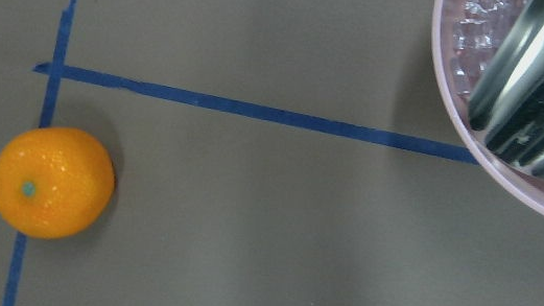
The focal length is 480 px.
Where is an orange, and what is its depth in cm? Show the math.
Location: (53, 184)
Edge pixels: (53, 127), (53, 237)
Span in the image = 237 − 127 = 110 px
Physical span ≈ 7.3 cm
Depth = focal length × physical span ÷ span in the image = 480 × 7.3 ÷ 110 = 31.9 cm
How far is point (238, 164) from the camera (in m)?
0.352
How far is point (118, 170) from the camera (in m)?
0.362
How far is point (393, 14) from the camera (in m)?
0.343
